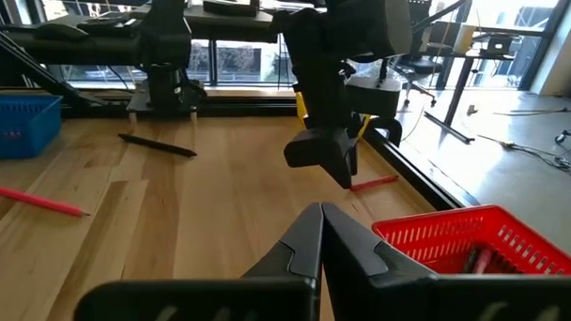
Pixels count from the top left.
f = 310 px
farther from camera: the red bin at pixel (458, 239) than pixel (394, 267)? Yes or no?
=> Yes
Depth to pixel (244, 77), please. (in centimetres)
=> About 351.5 cm
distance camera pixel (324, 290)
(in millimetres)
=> About 271 mm
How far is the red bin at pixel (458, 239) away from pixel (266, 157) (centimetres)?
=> About 28.6 cm
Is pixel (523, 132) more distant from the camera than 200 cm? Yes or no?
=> Yes
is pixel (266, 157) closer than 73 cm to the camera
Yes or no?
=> Yes
